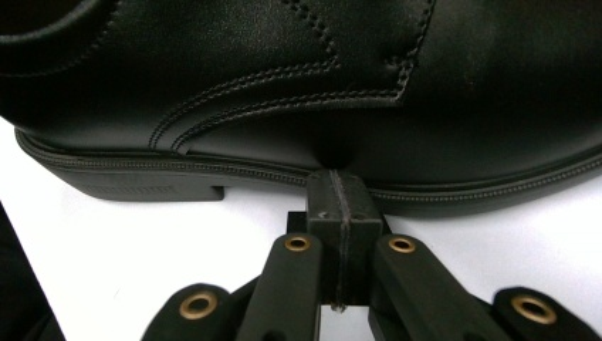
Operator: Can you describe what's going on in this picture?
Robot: A black leather shoe lies across the upper part of the view against a plain white surface. A black gripper with brass-coloured rings at its joints reaches up from the bottom, with its tip right by the edge of the sole.
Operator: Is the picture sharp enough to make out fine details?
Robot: Yes, it's reasonably clear, though a little grainy in the dark areas.
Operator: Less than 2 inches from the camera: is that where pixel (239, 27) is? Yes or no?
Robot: No.
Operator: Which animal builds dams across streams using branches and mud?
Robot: A beaver
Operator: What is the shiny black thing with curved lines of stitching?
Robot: A leather shoe
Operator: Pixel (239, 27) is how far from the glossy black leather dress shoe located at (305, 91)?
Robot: As the crow flies, the glossy black leather dress shoe located at (305, 91) to pixel (239, 27) is 1.0 inches.
